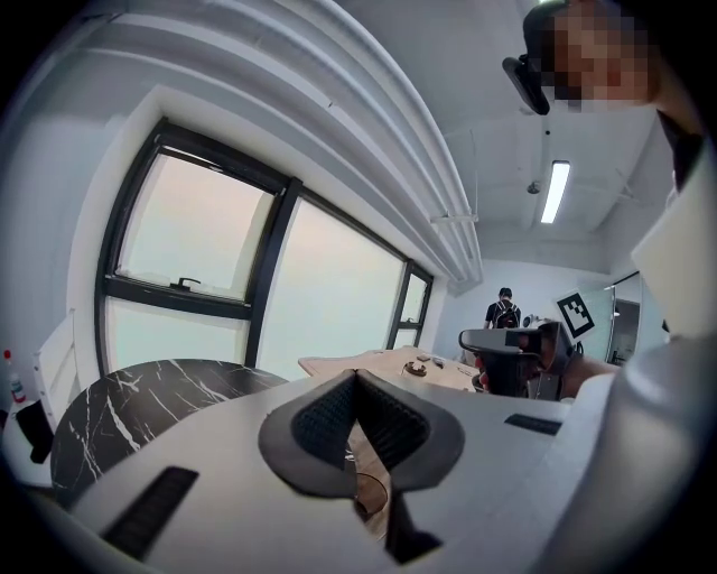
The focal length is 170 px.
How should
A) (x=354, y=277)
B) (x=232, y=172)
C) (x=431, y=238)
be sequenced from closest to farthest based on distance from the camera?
(x=232, y=172)
(x=354, y=277)
(x=431, y=238)

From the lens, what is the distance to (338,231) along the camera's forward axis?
138.2cm

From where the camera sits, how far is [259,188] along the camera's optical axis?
856 mm

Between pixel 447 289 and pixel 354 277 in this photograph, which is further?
pixel 447 289

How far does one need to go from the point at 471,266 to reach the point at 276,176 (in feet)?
9.092

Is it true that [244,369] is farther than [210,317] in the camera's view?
No

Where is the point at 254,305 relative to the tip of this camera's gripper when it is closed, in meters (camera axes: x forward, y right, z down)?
(0.791, -0.593, 0.052)

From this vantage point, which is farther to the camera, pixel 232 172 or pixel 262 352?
pixel 262 352

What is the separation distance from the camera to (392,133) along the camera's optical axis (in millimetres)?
689

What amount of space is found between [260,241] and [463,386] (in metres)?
1.549

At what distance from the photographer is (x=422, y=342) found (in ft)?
8.465

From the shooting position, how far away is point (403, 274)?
2.109 m

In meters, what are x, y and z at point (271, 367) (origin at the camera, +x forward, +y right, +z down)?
(1.105, -0.614, 0.586)

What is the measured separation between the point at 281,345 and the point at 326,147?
1335 mm

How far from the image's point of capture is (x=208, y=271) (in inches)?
30.75

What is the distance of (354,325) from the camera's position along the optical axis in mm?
1650

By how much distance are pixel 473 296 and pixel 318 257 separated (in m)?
3.088

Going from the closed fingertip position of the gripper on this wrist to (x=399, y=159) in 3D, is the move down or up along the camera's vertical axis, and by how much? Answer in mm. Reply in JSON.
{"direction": "up", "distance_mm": 801}

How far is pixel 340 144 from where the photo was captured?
85.3cm

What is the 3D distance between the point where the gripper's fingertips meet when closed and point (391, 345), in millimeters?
2137

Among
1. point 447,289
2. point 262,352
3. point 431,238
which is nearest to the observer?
point 262,352

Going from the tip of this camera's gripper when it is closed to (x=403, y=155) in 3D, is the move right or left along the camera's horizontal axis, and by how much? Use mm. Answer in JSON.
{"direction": "right", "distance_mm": 269}

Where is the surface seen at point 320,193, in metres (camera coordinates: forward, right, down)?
(1.107, -0.245, -0.672)

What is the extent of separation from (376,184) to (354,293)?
3.122 ft

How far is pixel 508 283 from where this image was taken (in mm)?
2554

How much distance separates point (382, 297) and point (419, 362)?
85.6 cm

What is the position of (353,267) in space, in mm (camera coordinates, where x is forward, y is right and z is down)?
(1549, -18, -185)
